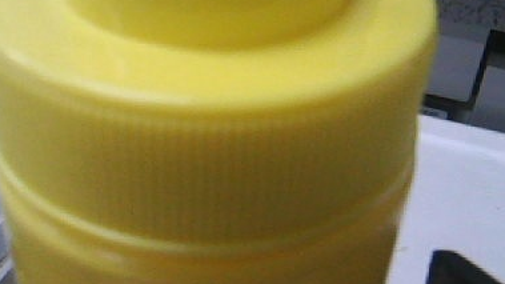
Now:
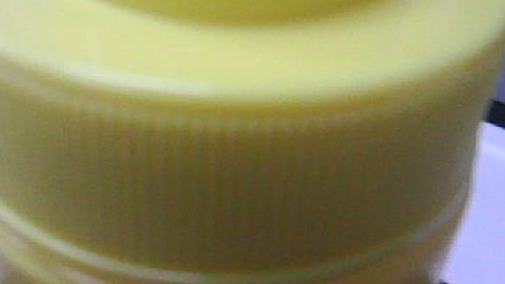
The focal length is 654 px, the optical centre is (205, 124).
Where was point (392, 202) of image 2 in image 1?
moved
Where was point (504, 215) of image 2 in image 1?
hidden
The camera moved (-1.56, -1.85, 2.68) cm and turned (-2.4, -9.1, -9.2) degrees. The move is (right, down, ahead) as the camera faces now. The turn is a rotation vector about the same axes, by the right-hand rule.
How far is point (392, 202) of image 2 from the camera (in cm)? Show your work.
Same point in image 1: it moved, so can't triangulate
Estimated depth ≈ 6.1 cm
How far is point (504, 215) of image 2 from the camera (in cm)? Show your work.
Same point in image 1: hidden, so can't triangulate
Estimated depth ≈ 27.5 cm
